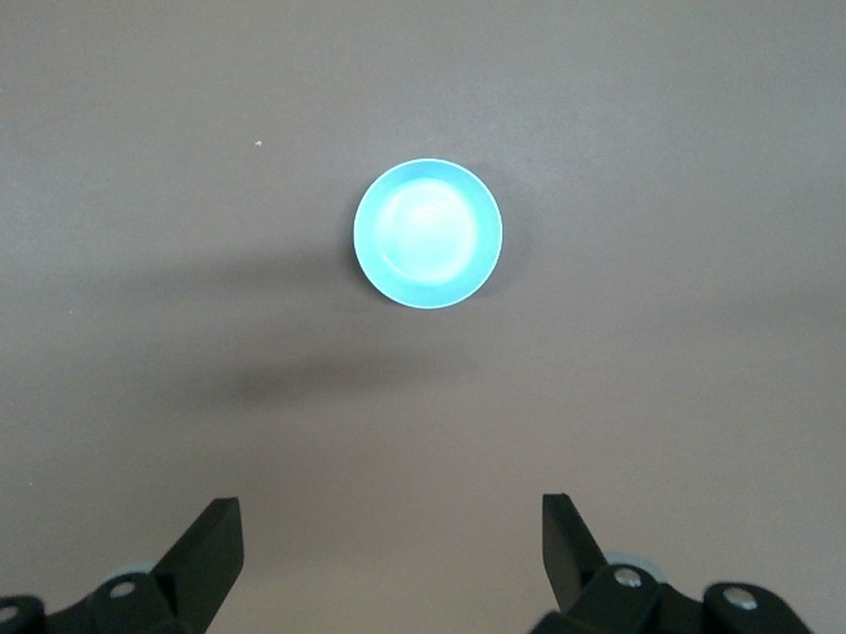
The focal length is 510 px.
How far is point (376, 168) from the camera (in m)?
0.440
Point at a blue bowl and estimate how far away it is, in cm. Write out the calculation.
Position in the image: (427, 231)
Opposite edges: (428, 159), (428, 308)
Apparent size = 308 - 159 = 149 px
True size ~ 12.5 cm
Depth = focal length * true size / apparent size = 510 * 12.5 / 149 = 42.8 cm
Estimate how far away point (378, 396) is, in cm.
48.2
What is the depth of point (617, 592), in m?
0.099
